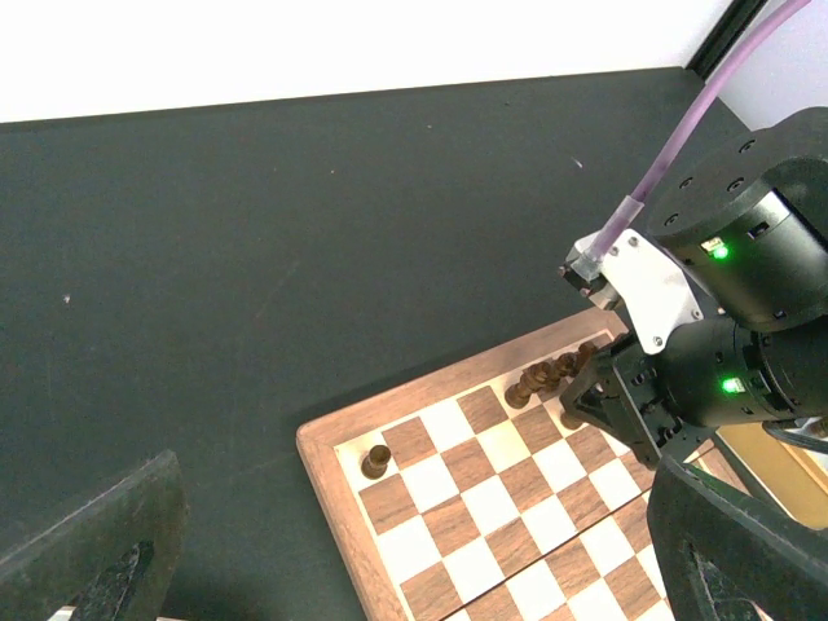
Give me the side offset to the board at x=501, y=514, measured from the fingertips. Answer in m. 0.054 m to the right
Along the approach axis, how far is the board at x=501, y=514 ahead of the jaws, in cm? 17.4 cm
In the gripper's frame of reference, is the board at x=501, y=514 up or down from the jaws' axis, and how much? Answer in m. 0.194 m down
